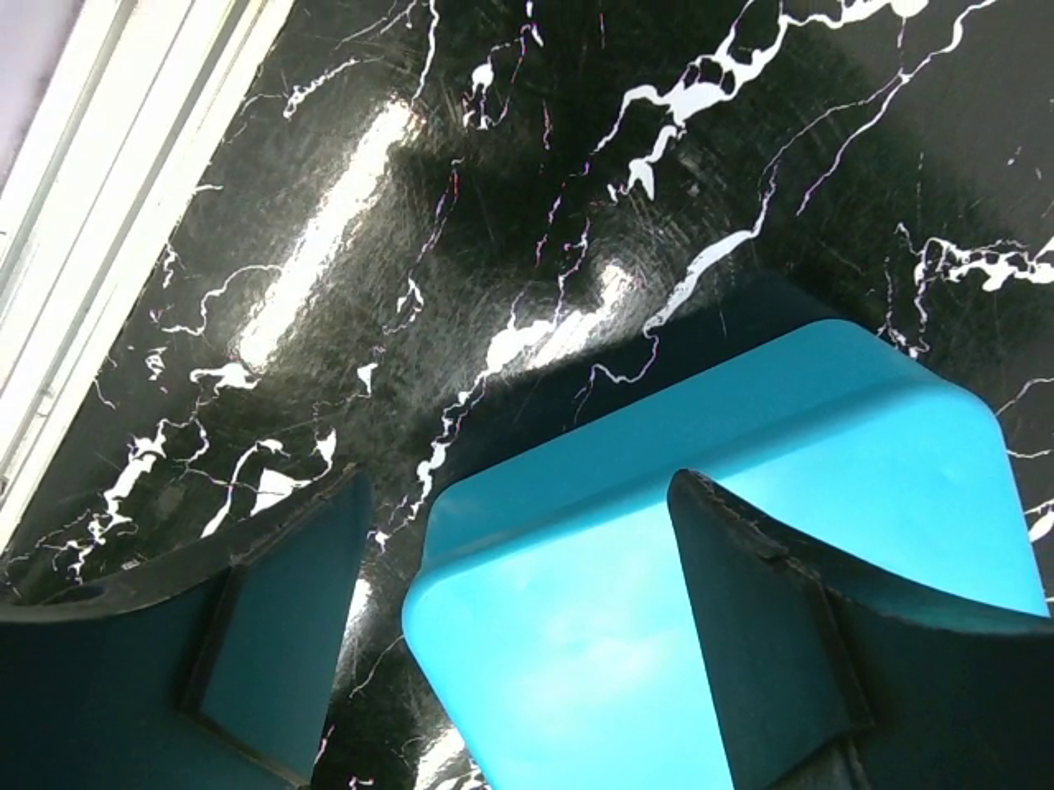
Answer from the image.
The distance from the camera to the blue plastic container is 192 millimeters.
